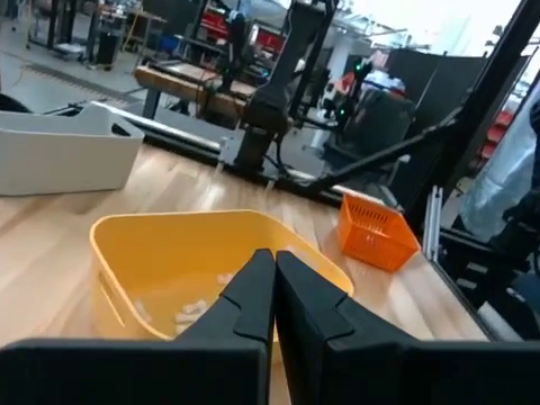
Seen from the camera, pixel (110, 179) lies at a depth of 48 cm.
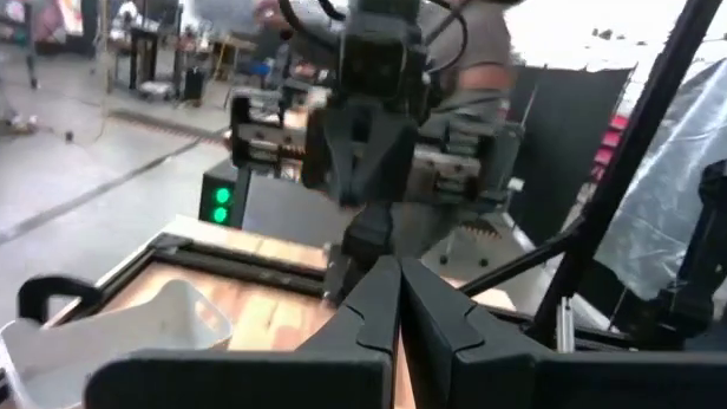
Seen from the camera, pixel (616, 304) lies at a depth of 245 cm.
